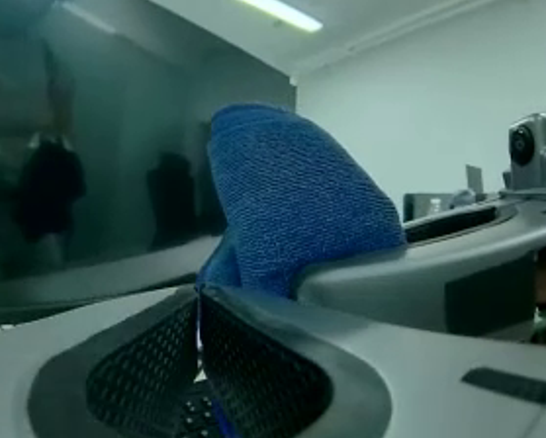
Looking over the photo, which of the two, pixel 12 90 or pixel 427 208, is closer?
pixel 12 90

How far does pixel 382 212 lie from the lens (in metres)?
0.12

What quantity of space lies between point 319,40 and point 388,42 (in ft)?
3.60

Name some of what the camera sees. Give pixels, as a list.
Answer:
- cloth [294,196]

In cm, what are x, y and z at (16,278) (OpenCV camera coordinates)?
(-23.0, 7.1, 21.6)

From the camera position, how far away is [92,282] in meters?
0.28

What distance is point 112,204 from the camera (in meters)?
0.29

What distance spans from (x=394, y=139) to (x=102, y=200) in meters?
3.55

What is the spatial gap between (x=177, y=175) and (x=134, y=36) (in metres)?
0.18

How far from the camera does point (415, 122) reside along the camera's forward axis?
3152mm

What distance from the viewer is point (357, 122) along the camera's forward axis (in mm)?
3625

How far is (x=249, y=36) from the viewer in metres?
3.71

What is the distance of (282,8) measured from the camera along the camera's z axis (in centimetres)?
251.0

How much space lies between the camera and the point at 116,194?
11.67 inches

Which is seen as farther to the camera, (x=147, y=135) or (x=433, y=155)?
(x=433, y=155)

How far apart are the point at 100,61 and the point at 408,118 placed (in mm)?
3547

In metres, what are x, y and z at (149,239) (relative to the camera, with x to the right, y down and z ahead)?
(-0.146, 0.030, 0.343)

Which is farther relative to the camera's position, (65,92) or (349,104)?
(349,104)
